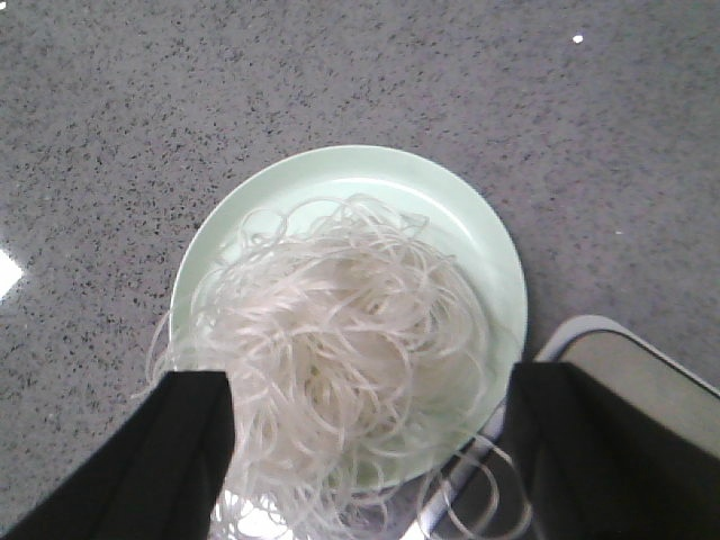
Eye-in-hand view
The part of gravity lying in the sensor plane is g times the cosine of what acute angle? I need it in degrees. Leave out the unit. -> 71
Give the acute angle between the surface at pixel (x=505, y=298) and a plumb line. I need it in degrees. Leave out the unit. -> 54
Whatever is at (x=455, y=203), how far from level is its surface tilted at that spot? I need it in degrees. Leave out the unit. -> 42
